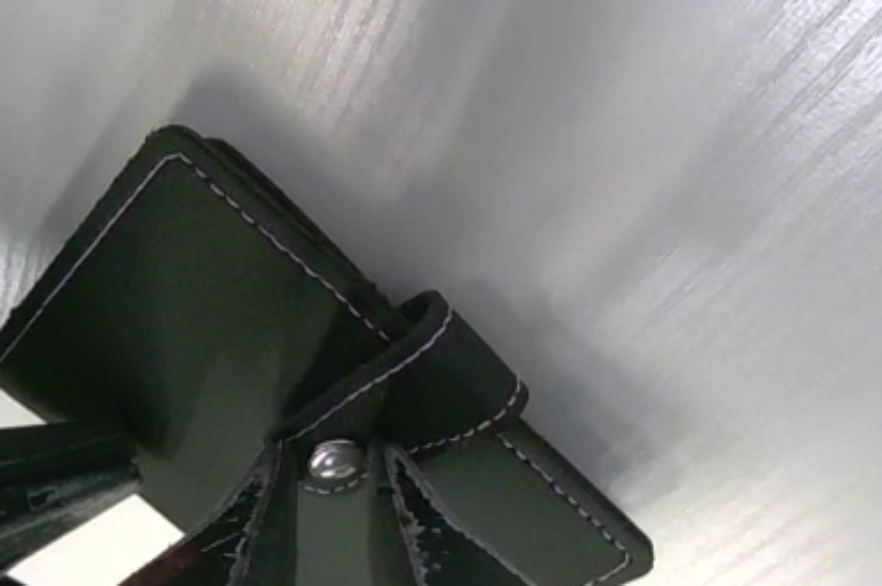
Q: How far away does the silver snap located at column 338, row 457 sit from the point where this was shot?
A: About 14.7 cm from the camera.
